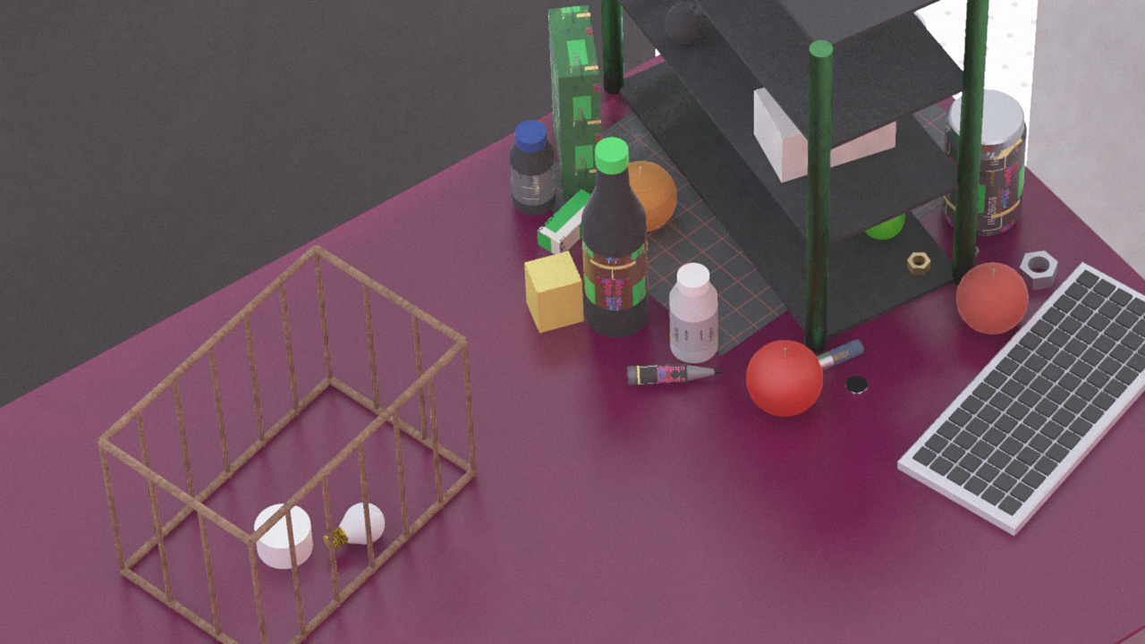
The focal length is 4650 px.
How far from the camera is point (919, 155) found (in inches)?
170.76

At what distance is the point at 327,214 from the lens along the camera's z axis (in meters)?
4.991

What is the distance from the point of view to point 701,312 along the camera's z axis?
4309 mm

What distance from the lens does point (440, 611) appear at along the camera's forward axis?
4.186 metres

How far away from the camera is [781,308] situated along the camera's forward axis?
173.35 inches

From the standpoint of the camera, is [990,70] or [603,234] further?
[990,70]

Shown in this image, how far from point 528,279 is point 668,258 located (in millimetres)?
153

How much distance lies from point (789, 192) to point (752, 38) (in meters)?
0.155

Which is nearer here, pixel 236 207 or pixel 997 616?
pixel 997 616

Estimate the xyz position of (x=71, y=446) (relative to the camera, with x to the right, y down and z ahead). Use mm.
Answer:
(-466, 116, 4320)

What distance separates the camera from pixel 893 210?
4.294 m

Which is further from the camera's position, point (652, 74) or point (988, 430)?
point (652, 74)

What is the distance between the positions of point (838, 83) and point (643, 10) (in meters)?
0.315

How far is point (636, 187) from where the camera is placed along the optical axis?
442.4 centimetres

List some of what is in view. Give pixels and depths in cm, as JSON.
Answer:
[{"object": "box", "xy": [564, 225], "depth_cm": 444.8}, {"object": "cap", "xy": [278, 538], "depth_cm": 420.5}]

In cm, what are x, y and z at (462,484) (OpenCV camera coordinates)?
(-10.1, 14.9, 426.9)

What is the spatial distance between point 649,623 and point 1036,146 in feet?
3.846

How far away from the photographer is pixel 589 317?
4.385 meters
